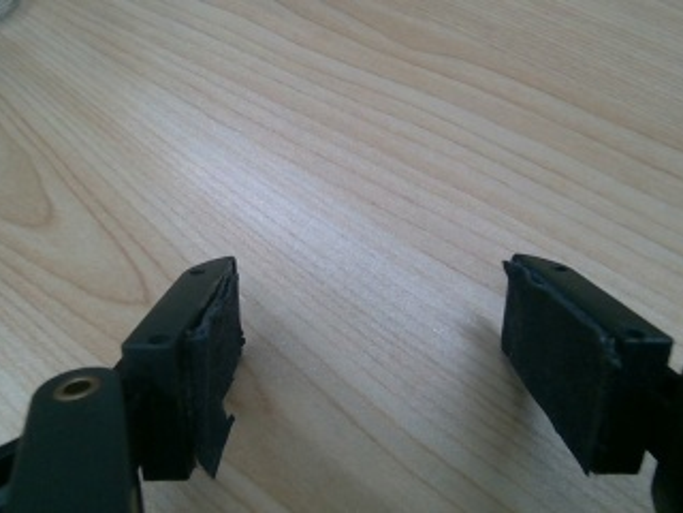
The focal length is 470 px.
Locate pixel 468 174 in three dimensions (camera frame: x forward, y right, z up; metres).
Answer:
(0.137, 0.037, 0.024)

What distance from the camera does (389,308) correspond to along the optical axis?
0.114m

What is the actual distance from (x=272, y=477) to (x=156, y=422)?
0.130ft

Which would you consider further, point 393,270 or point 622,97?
point 622,97

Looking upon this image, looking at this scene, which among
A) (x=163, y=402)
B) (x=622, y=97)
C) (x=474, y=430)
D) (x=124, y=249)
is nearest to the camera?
(x=163, y=402)

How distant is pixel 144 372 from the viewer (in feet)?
0.207

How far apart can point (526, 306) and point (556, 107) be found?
0.318 feet

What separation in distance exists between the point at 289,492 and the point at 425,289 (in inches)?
2.20

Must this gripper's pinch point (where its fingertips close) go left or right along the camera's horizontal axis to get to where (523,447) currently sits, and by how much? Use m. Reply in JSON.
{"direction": "right", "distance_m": 0.032}

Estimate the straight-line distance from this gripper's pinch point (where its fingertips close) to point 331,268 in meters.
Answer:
0.013

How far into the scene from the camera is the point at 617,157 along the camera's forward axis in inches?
5.57

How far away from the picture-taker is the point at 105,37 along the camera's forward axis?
0.167 meters

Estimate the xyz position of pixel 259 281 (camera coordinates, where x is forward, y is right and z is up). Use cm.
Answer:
(11.8, -2.1, -0.6)

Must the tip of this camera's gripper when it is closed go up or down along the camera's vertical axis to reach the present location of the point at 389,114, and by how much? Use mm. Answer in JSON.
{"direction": "up", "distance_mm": 52}

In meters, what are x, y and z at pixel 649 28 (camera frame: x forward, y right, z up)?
(0.174, 0.115, 0.085)

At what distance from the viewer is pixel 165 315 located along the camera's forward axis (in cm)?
7.0

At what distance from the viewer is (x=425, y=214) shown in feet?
0.423

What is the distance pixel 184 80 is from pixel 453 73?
9.2cm

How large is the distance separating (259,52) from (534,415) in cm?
14.3

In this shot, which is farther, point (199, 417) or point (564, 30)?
point (564, 30)

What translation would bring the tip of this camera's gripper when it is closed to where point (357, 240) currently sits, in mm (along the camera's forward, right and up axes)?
(12, -3, 11)

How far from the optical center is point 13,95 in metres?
0.151

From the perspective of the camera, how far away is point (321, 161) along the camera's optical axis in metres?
0.138

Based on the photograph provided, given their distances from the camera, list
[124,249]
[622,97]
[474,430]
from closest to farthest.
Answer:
[474,430]
[124,249]
[622,97]

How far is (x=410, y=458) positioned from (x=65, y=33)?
0.185m

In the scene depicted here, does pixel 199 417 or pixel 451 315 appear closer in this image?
pixel 199 417

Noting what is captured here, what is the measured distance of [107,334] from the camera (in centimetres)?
11.0
